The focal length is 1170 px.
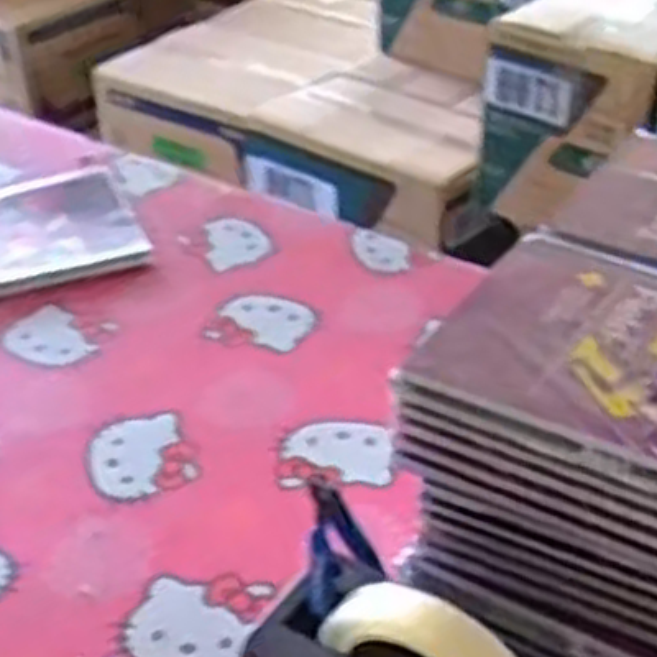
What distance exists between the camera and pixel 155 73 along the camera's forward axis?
230.9cm

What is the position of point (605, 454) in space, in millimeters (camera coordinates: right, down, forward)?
(125, 57, 520)

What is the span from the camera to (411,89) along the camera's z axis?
219.8cm

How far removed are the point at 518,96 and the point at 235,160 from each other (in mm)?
671

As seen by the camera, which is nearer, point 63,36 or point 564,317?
point 564,317

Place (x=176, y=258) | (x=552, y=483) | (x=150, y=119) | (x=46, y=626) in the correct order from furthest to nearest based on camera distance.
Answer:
(x=150, y=119)
(x=176, y=258)
(x=46, y=626)
(x=552, y=483)

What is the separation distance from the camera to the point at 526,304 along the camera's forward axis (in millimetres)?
607

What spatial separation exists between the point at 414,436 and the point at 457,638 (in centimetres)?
11.9

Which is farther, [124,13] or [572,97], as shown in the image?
[124,13]

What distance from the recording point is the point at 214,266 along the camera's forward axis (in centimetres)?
97.5

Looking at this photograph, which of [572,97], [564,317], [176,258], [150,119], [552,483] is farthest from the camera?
[150,119]

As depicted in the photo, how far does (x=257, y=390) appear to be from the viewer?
83.5cm

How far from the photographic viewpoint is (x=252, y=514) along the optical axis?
727 millimetres

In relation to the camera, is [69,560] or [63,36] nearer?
[69,560]

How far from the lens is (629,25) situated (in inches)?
67.17

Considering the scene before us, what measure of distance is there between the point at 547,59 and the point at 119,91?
101.0 cm

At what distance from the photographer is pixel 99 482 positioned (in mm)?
761

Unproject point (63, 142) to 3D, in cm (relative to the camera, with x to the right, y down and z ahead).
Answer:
(-25.5, -17.9, 116.0)

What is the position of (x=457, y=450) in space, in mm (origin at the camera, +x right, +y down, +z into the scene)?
(64, 60, 569)

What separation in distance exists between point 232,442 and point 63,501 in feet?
0.381

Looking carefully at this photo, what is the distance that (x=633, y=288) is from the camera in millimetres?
618

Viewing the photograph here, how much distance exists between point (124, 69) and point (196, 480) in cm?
173.0

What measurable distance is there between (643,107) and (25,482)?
1.068 metres
